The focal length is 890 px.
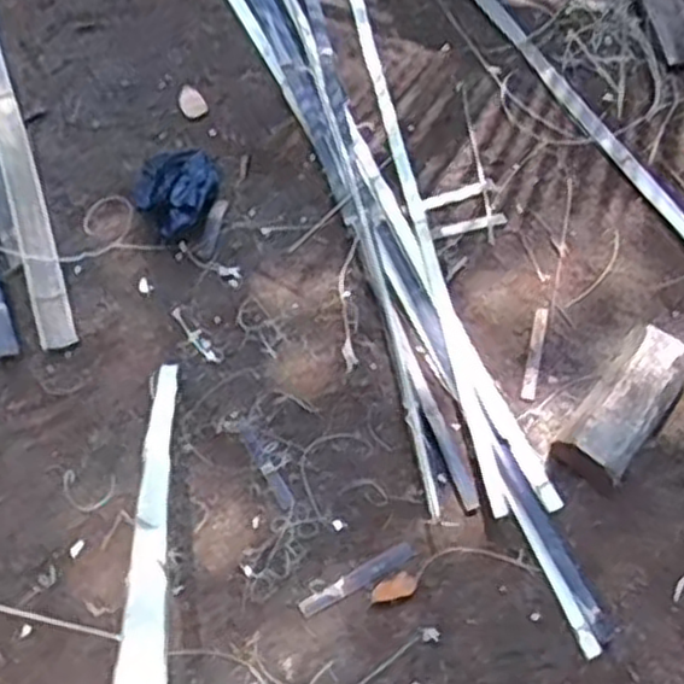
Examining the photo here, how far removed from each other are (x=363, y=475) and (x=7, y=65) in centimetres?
126.9

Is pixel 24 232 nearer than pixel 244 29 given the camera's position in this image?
Yes

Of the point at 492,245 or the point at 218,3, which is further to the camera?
the point at 218,3

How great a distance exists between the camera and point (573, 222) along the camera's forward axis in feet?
6.00

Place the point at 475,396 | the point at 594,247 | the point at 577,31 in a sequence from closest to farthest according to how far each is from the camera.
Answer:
the point at 475,396 < the point at 594,247 < the point at 577,31

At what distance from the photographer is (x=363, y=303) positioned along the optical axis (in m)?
1.76

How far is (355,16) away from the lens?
2172 millimetres

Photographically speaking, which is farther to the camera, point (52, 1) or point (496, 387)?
point (52, 1)

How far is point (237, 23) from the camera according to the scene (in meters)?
2.17

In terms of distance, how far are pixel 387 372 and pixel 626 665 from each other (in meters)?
0.68

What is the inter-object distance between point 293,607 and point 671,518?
679 mm

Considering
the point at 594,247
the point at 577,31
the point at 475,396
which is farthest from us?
the point at 577,31

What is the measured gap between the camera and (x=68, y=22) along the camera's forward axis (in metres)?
2.22

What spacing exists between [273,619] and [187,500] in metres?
0.27

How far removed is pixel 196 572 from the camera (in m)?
1.55

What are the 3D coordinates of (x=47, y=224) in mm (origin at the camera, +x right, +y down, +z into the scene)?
(-594, -231, 1908)

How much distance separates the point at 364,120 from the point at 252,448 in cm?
80.8

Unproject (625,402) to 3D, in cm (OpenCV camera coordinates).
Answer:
(50.0, 10.6, 152.0)

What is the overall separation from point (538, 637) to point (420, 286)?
718mm

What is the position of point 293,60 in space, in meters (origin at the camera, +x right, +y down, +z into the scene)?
(-0.102, -0.627, 2.100)

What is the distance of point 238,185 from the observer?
6.375 feet

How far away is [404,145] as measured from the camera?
6.493ft

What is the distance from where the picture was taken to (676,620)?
140.5 centimetres
